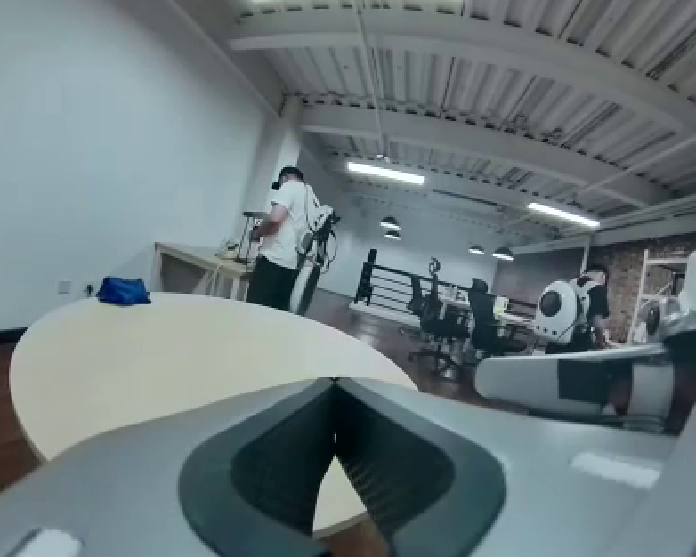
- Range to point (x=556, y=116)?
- 2.00 metres
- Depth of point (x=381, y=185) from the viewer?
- 4.23 metres
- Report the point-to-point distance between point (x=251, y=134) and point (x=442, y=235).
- 3.17 metres
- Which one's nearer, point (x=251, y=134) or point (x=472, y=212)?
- Point (x=251, y=134)
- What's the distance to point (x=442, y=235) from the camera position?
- 4.20 metres
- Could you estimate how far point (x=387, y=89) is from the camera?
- 2.40 metres
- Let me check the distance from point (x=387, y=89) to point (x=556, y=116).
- 1.75 metres
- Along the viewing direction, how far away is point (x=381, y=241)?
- 4.35 metres
